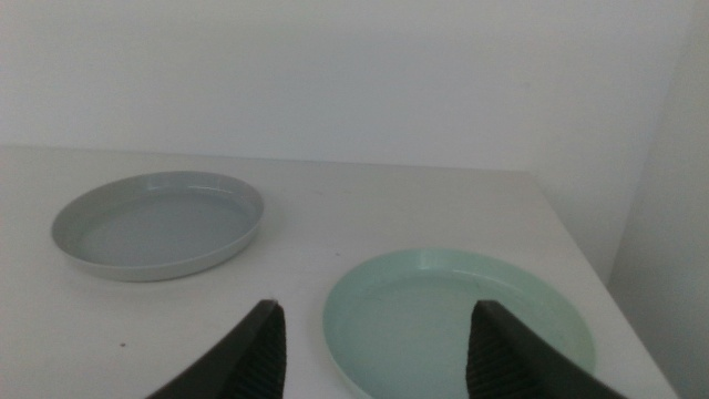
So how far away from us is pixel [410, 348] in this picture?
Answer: 34.6 centimeters
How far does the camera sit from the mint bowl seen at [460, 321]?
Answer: 37.4 centimeters
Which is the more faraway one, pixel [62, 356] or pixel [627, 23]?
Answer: pixel [627, 23]
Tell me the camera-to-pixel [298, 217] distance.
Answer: 51.4 centimeters
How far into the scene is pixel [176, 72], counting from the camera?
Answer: 61.2 centimeters
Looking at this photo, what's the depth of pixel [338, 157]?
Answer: 64.8 centimeters
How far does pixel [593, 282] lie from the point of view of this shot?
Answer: 42.8 centimeters
